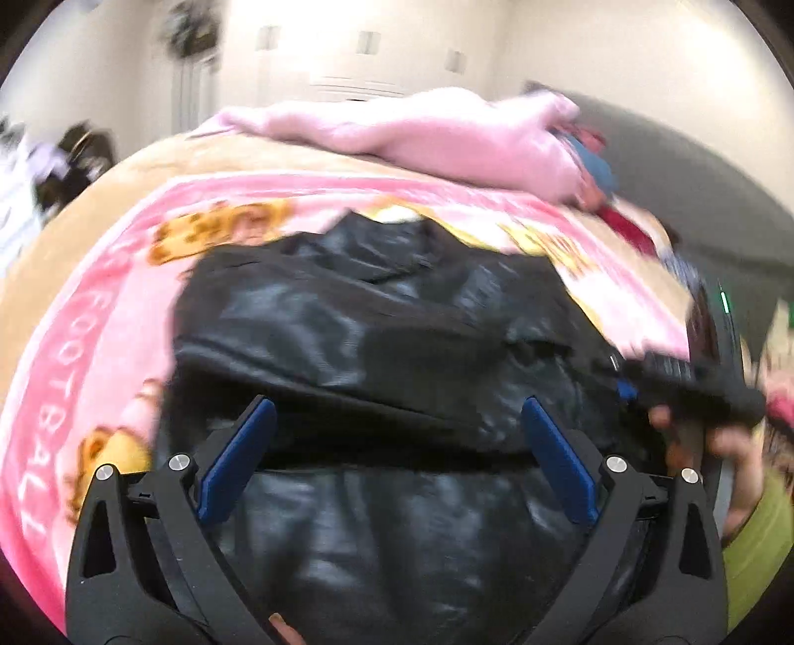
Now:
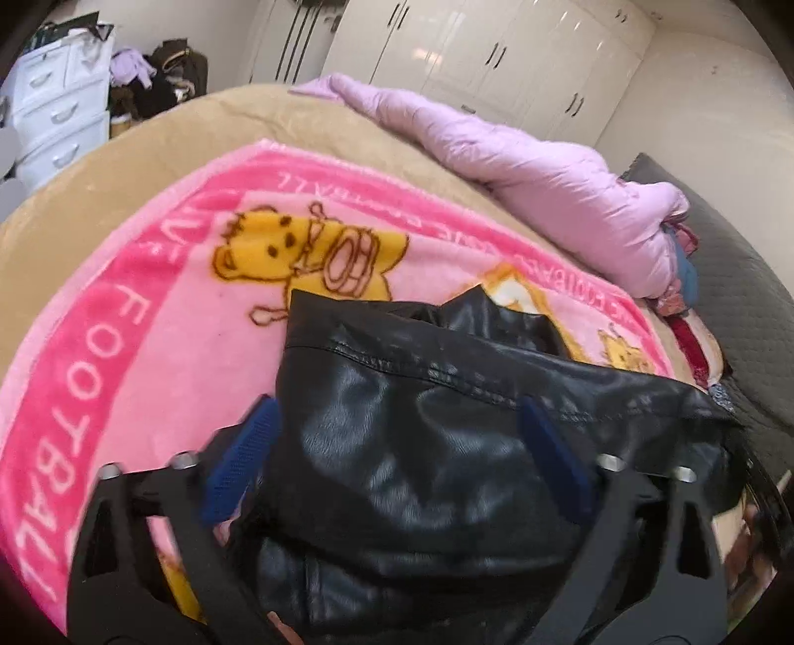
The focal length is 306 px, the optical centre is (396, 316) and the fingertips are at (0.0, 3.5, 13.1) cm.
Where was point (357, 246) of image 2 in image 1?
[253, 216]
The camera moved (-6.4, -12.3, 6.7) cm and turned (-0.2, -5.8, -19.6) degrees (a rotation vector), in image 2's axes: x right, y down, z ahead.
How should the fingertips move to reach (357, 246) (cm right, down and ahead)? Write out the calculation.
Same point in image 1: (253, 216)
Lens distortion: too large to triangulate
Depth ~ 34.4 cm
Right of the camera ~ -4.5 cm
Down from the camera ~ -8.0 cm
Offset = (right, down, depth) - fingertips = (-4.5, -8.0, 34.4) - (0.0, 3.5, 13.1) = (-4.5, -11.5, 21.3) cm
Would closing now pinch that exact spot? no
